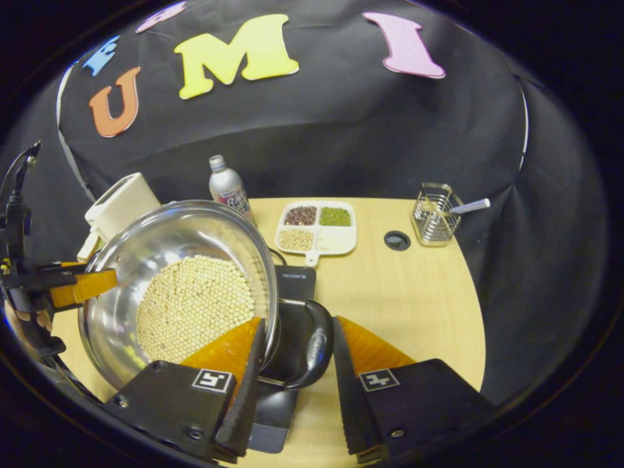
- the induction cooktop at pixel (292, 286) camera range (centimetres): 28.4
- Euclidean the induction cooktop at pixel (292, 286)–the point at (234, 258) (centimetres): 9.9
- measured depth of the point at (390, 308) (centimetres): 28.7
- front-most of the point at (203, 118), the point at (164, 174): point at (203, 118)
- viewer distance to the point at (302, 228) (centimetres): 42.6
- depth of the point at (226, 342) (centimetres): 10.0
